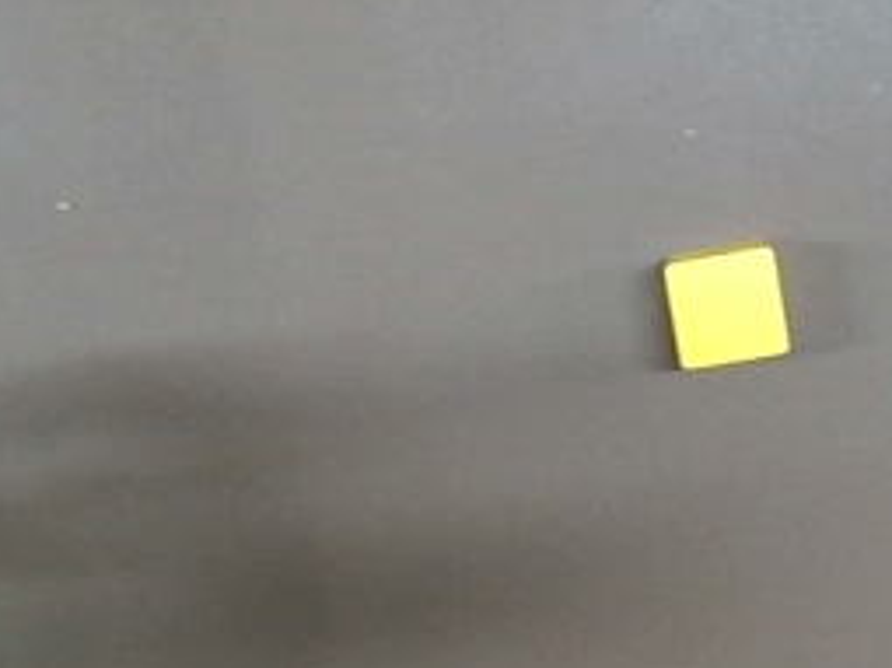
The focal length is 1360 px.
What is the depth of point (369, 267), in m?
0.672
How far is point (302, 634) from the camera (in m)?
0.710
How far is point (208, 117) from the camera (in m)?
0.664
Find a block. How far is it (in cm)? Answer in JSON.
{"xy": [722, 292], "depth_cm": 62.5}
